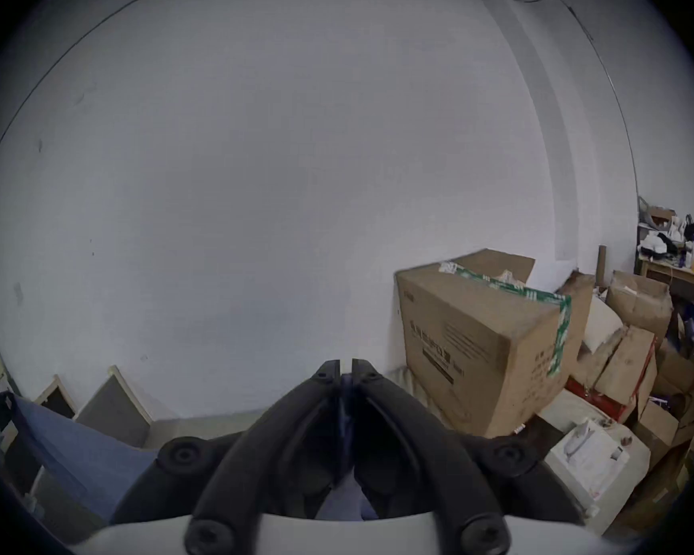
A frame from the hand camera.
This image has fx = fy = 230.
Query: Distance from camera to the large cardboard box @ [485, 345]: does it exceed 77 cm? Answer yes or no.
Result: no
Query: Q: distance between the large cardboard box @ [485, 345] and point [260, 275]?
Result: approximately 78.1 cm
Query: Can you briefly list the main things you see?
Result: Cardboard boxes, a white wall, blue fabric, a cluttered table, gripper fingers
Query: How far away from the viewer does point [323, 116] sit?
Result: approximately 72.4 cm
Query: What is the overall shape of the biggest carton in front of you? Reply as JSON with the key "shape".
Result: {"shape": "rectangular box"}
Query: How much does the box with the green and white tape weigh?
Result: I can't tell its weight from this photo.
